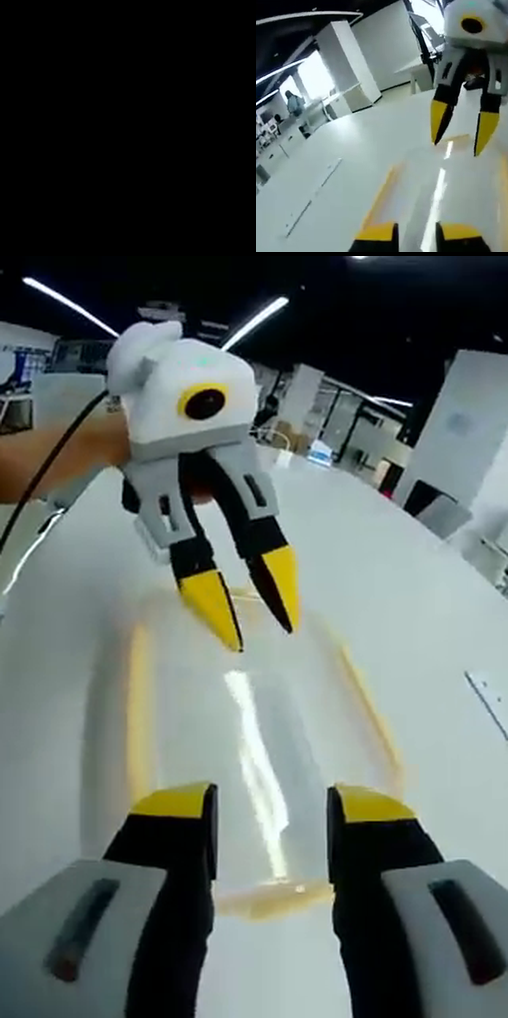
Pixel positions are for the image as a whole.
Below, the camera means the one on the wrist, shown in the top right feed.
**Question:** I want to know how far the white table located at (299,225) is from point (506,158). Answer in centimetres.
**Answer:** 45.0

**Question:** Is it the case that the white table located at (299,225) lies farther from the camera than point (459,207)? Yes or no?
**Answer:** yes

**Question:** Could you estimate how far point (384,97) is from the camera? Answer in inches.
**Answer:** 176.8

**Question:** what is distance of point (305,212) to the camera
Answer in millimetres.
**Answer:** 350

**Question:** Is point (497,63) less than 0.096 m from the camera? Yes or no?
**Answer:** no

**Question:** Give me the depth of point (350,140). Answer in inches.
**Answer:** 23.9

